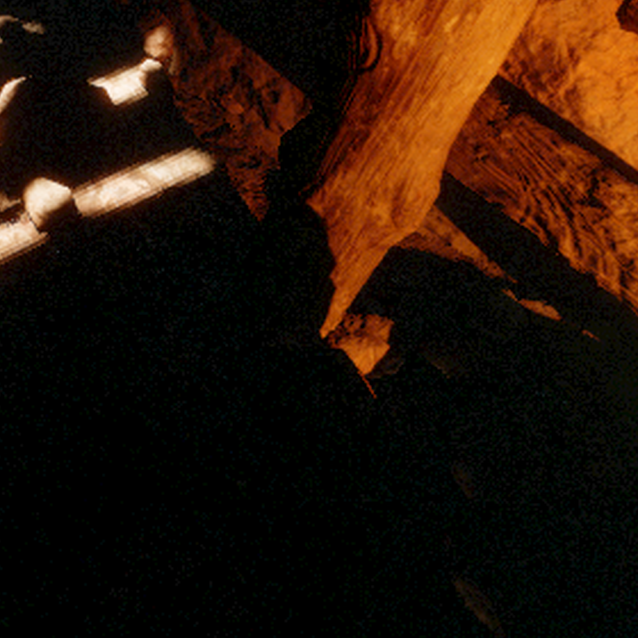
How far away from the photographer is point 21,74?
260 cm

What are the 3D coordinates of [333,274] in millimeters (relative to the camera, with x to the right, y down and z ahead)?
(33, -136, 2094)

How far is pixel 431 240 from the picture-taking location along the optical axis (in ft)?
9.77

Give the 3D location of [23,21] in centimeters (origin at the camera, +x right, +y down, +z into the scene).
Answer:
(-122, -124, 278)

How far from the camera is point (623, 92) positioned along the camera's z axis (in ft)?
7.38

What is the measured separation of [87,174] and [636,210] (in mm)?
1700

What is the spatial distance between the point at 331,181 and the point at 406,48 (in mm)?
413

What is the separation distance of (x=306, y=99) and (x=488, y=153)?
105 centimetres

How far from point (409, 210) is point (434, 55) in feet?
1.45

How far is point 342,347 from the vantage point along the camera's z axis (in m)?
2.33

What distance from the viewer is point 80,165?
2466mm

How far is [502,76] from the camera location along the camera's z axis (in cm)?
234

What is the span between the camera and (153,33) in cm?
287

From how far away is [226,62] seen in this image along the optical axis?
2.84 metres

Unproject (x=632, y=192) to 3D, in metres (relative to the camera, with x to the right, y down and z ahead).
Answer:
(0.70, -0.30, 1.78)

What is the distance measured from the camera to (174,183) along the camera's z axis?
262cm
